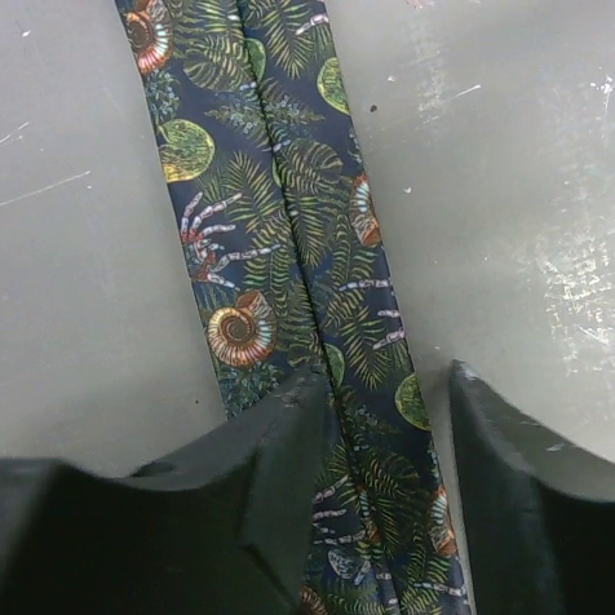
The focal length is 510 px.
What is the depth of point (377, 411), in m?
0.139
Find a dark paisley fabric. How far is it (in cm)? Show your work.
Position in the image: (266, 180)
Edge pixels: (204, 332), (389, 283)
Size in pixels = √((389 − 204)² + (332 − 283)²) = 191 px
Real size ≈ 5.2 cm
Depth = focal length × real size / size in pixels = 510 × 5.2 / 191 = 13.9 cm
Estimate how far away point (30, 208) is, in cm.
16.7
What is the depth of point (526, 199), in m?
0.142
